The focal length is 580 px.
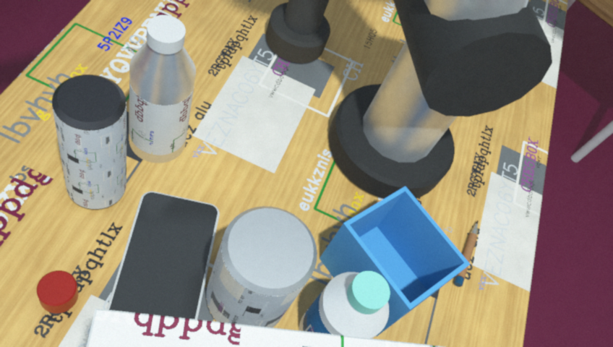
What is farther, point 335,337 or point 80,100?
point 80,100

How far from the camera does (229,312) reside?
1.541 feet

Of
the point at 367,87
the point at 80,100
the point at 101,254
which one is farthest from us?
the point at 367,87

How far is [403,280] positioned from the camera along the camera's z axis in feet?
1.880

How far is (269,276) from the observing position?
0.424 meters

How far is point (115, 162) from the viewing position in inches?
18.88

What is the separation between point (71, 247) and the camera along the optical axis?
0.509 metres

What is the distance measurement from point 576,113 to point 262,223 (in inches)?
74.23

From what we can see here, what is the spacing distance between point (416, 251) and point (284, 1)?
0.374m

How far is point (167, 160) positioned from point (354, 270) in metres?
0.215

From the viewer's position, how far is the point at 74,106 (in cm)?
42.8

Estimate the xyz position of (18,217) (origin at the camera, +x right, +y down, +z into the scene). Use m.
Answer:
(-0.254, 0.039, 0.510)

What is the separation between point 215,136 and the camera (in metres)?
0.609

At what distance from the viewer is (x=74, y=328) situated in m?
0.475

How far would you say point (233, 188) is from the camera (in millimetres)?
582

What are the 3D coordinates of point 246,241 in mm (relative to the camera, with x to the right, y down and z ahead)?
(-45, 51, 434)

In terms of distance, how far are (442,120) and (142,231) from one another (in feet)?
0.978

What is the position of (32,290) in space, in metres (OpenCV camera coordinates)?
(-0.229, 0.097, 0.482)

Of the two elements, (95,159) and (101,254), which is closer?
(95,159)

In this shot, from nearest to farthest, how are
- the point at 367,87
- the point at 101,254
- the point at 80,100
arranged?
the point at 80,100 < the point at 101,254 < the point at 367,87

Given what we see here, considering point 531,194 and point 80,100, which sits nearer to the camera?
point 80,100

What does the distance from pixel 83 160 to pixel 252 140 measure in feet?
0.659

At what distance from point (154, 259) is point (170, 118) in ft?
0.413
